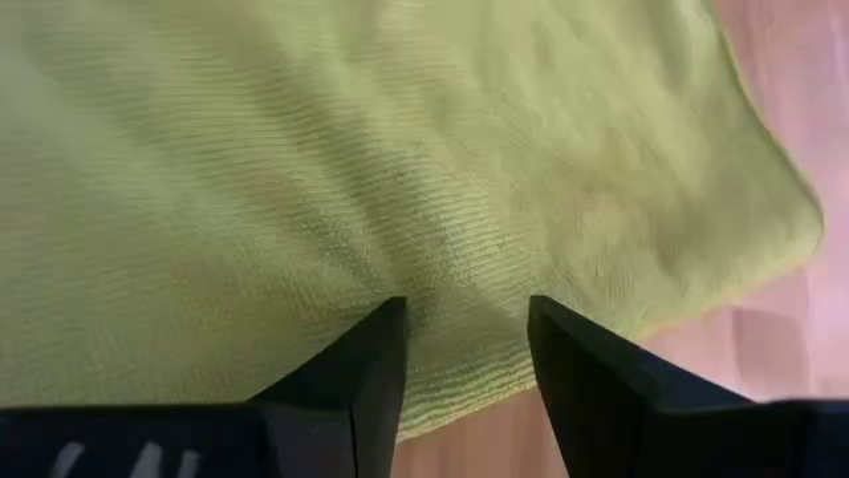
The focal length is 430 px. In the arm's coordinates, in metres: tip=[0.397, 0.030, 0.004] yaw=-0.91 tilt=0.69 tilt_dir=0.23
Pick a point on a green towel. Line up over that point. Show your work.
Green towel: at (287, 159)
Spot straight below the gripper: (458, 317)
Offset right in the image ~ -0.048 m
Offset up in the image ~ 0.041 m
Image right, in the arm's axes = (cos(yaw), sin(yaw)) = (cos(-0.91), sin(-0.91)) = (0.614, -0.790)
Image up, in the arm's axes = (-sin(yaw), cos(yaw)) = (0.790, 0.614)
Move = offset right * image right + offset up * image up = -0.048 * (0.614, -0.790) + 0.041 * (0.790, 0.614) = (0.003, 0.063) m
Goal = tip + move = (0.397, 0.030) + (0.003, 0.063) = (0.400, 0.093) m
Distance to move = sqrt(0.003**2 + 0.063**2) = 0.063 m
Lined up before moving (within 0.02 m)? 0.063 >= 0.02, so no
